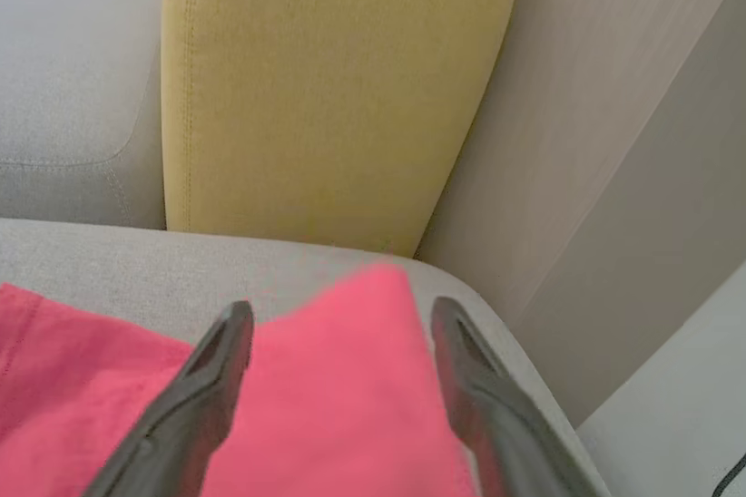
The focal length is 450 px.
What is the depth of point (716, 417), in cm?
47.9
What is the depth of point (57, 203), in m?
0.45
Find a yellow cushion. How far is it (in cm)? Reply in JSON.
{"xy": [337, 16], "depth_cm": 35.4}
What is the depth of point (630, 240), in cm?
38.4
